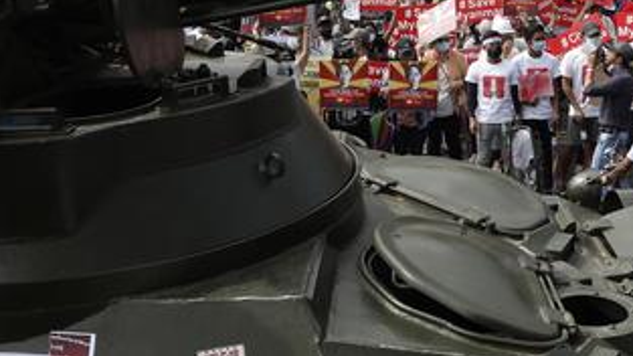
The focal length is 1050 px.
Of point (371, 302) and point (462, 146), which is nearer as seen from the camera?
point (371, 302)

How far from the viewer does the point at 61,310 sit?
11.9 ft

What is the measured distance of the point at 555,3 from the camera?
1719 cm

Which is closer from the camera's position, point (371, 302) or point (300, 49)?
point (371, 302)

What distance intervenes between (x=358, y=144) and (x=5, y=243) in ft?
10.3

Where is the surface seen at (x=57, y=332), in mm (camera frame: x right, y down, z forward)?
(-885, 529, 3617)

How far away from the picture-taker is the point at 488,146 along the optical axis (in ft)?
42.7

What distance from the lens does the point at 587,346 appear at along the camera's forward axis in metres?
3.78

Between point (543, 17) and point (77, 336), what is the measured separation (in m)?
14.7

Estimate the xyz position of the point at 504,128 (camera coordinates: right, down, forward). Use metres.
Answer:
(2.32, -0.61, 12.94)

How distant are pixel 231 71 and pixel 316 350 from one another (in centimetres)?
178

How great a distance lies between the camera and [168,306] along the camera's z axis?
3583mm

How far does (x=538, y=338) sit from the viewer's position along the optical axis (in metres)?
3.67

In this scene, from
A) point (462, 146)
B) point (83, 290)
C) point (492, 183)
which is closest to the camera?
point (83, 290)

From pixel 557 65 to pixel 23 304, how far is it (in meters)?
10.7

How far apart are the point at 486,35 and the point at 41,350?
12271 mm

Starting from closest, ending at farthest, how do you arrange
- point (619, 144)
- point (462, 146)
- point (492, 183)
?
point (492, 183) → point (619, 144) → point (462, 146)

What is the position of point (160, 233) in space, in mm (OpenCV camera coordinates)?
(-554, 198, 3759)

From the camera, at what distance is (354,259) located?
4.20 meters

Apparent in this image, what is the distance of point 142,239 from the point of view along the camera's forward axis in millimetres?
3731

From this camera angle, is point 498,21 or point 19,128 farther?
point 498,21

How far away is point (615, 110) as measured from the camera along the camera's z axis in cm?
1188

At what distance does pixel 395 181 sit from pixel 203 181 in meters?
1.90
